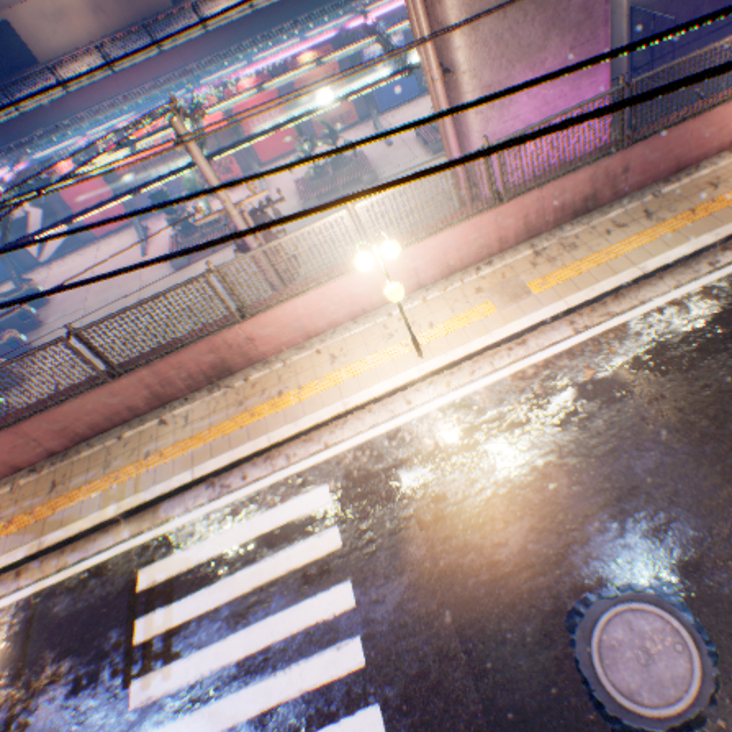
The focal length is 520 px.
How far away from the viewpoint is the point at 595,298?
8502 millimetres

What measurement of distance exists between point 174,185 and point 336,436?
26355mm

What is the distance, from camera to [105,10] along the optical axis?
40582 mm

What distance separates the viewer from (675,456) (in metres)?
6.60

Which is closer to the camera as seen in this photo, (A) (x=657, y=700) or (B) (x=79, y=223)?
(A) (x=657, y=700)

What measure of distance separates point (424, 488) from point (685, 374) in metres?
4.12

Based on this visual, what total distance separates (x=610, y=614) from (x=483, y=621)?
4.69ft

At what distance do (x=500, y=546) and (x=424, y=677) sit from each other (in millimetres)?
1723

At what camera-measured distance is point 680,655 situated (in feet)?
17.6

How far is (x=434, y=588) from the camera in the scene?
6732 mm

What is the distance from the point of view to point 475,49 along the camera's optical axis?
8.77 meters

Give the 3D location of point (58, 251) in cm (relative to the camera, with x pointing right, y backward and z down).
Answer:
(-1752, -3143, -671)

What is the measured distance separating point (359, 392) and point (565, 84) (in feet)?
23.3

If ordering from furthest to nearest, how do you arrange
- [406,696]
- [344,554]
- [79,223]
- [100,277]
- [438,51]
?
1. [79,223]
2. [438,51]
3. [344,554]
4. [406,696]
5. [100,277]

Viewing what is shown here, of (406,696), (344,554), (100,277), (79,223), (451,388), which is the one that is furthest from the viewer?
(79,223)

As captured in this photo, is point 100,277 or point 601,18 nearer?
point 100,277

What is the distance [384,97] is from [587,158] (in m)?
23.5

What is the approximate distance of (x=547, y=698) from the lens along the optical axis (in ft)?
18.4

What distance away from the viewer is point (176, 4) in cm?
4133

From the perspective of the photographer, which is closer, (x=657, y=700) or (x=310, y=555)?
(x=657, y=700)

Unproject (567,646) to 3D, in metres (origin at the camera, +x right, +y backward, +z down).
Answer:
(2.25, -5.81, 3.08)

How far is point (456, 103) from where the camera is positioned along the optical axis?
32.6 feet

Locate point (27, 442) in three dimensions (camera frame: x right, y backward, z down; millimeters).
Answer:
(-6144, -10267, 1364)
